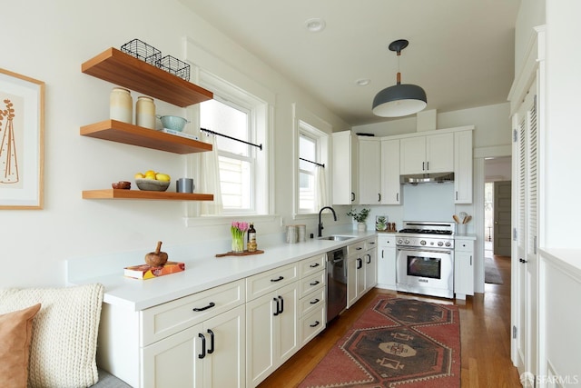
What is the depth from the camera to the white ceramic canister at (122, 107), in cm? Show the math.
Edge pixels: (121, 87), (121, 121)
Real size across the line of sight ≈ 19.0 cm
Size in the image = 121 - 87 = 34 px
Focal length ≈ 300 px
Distance from the camera = focal length · real size / size in the image = 300 · 19.0 / 34 = 167.6 cm
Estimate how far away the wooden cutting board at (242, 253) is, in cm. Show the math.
Edge pixels: (215, 255), (264, 252)
Real size across the line of sight ≈ 40.1 cm
Size in the image = √((264 - 215)² + (255 - 252)²) = 49 px
Distance from the camera = focal length · real size / size in the image = 300 · 40.1 / 49 = 245.5 cm
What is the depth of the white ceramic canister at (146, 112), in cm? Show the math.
Edge pixels: (145, 95), (145, 128)
Real size across the line of sight ≈ 19.1 cm
Size in the image = 128 - 95 = 33 px
Distance from the camera = focal length · real size / size in the image = 300 · 19.1 / 33 = 173.6 cm
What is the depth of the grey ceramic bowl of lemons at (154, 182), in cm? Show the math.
Edge pixels: (134, 179), (170, 182)
Real size across the line of sight ≈ 21.2 cm
Size in the image = √((170 - 134)² + (182 - 179)²) = 36 px
Distance from the camera = focal length · real size / size in the image = 300 · 21.2 / 36 = 176.7 cm
